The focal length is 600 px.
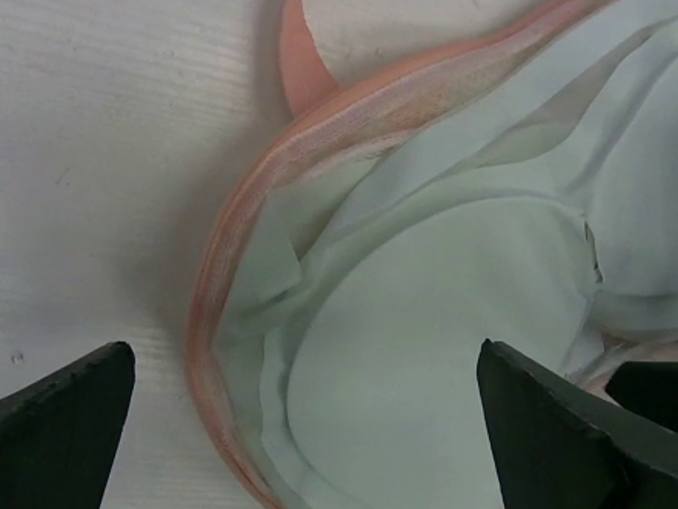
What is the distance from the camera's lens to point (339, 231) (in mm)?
194

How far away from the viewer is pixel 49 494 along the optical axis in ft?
0.34

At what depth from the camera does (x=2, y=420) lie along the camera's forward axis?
0.312ft

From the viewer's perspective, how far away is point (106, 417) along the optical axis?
13.0 cm

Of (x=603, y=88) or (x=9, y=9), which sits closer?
(x=9, y=9)

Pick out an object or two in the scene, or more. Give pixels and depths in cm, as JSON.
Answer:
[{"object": "bra cup", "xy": [460, 325], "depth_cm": 21.7}]

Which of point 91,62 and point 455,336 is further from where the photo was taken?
point 455,336

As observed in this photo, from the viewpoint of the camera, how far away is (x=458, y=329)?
0.22 m

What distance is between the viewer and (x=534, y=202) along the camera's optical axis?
21.5 cm

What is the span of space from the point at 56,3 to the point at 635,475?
0.643 ft

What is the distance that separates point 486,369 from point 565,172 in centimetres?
10.9

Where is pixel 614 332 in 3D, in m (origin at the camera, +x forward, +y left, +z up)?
(0.270, -0.126, -0.036)

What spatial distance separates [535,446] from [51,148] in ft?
0.55

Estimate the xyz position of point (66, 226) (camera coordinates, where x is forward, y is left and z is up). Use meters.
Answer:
(0.197, 0.089, 0.009)

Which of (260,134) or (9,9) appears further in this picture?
(260,134)

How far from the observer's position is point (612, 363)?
287 millimetres

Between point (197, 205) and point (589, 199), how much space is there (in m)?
0.15

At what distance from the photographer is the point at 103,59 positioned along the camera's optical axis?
0.19 m
